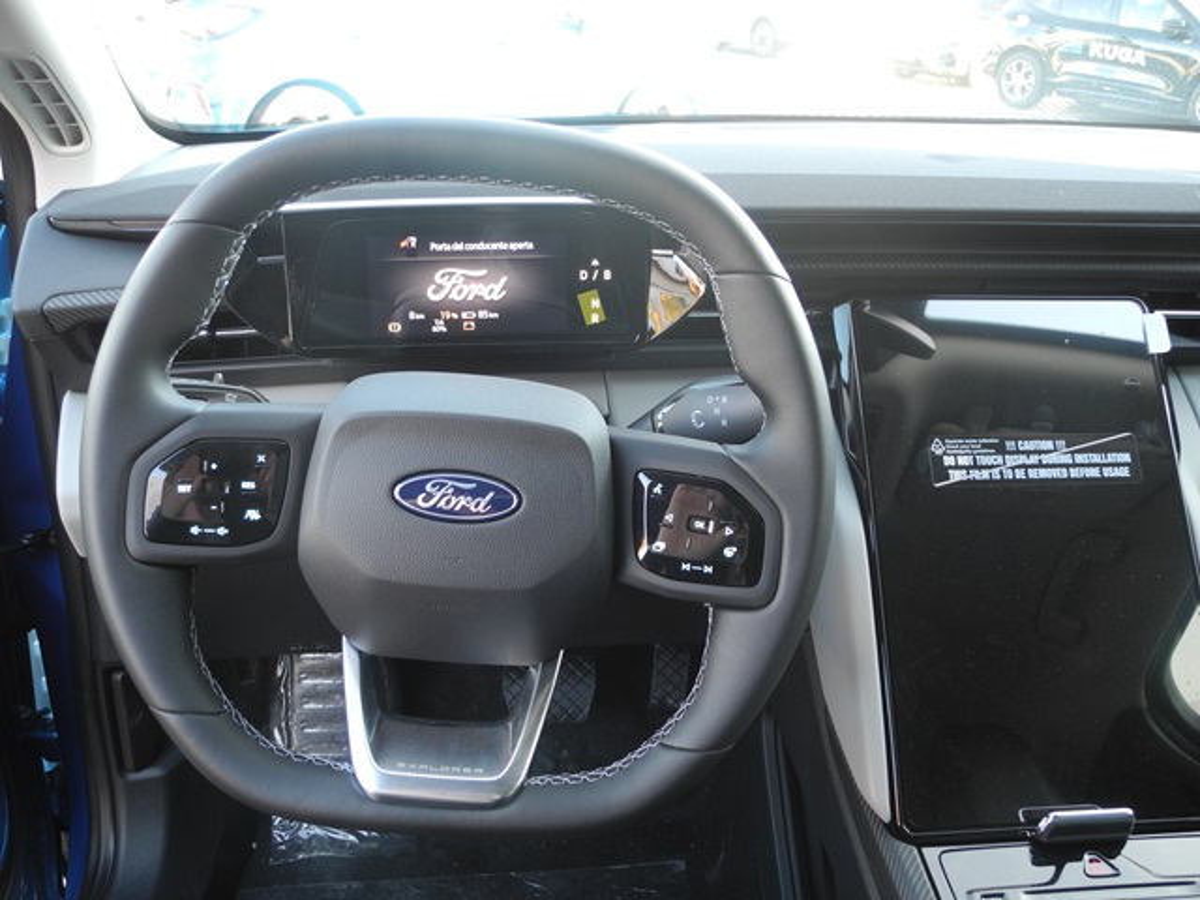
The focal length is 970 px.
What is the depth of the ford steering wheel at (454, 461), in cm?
48.9
